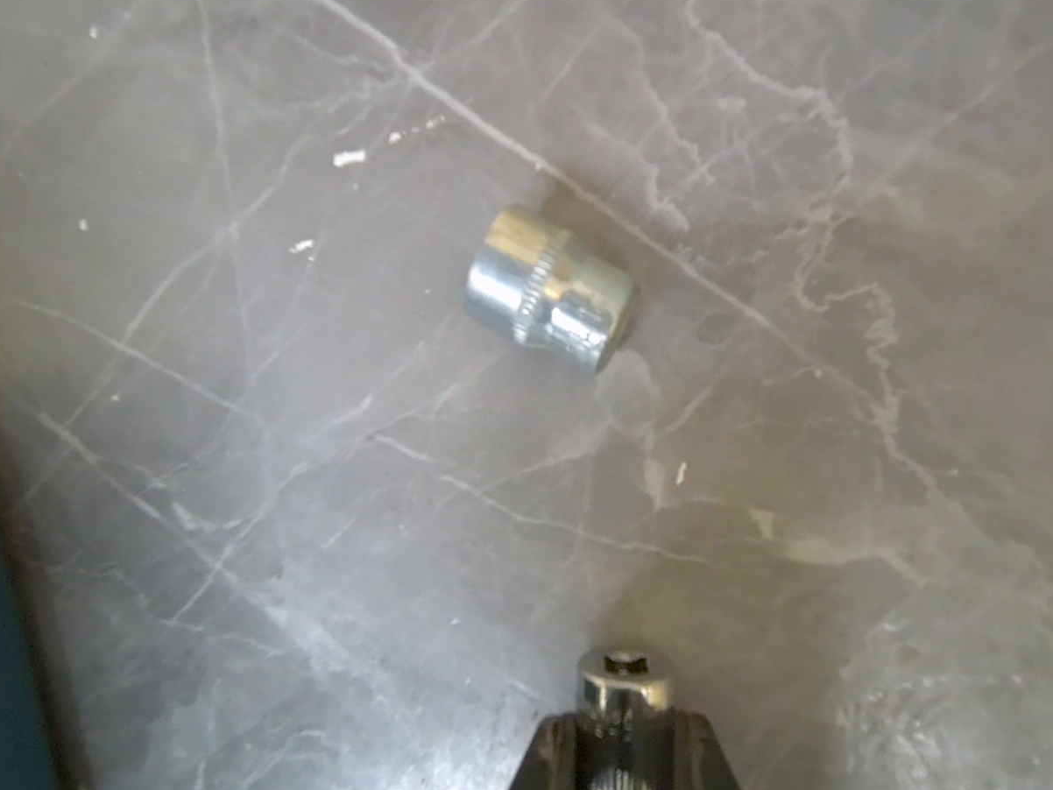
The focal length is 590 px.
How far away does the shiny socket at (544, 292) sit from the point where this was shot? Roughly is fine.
9 cm
